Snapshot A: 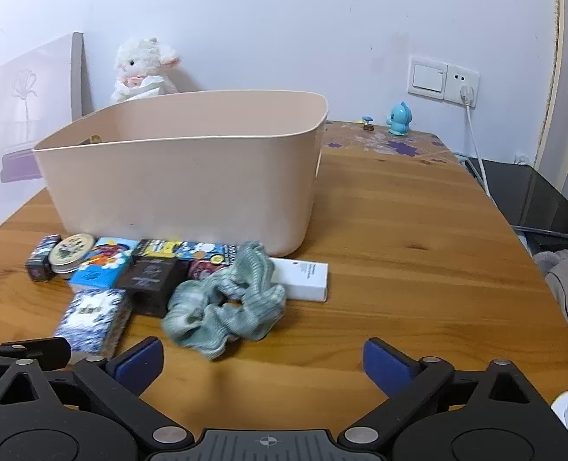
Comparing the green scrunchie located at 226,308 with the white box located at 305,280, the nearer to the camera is the green scrunchie.
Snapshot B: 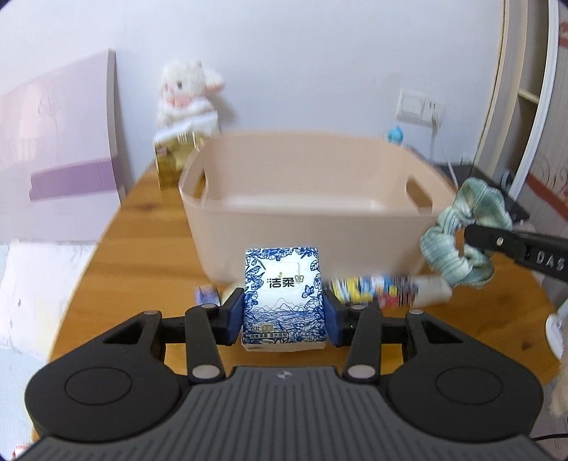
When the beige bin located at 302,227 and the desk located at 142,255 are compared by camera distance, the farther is the desk.
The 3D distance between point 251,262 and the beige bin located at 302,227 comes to 8.3cm.
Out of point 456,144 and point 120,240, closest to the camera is point 120,240.
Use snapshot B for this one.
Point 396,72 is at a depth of 58.3cm.
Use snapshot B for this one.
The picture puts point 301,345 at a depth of 12.8cm.
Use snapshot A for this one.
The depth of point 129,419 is 5.6cm.
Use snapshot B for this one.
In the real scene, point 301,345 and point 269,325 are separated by 2.0cm, point to point.
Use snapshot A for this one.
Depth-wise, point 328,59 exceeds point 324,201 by 24.2cm.
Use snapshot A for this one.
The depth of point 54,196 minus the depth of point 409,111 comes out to -32.6cm.
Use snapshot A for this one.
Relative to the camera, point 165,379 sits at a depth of 18.6cm.
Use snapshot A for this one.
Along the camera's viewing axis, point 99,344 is 18.2cm out.
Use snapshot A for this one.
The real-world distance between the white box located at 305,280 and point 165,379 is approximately 12.5cm.
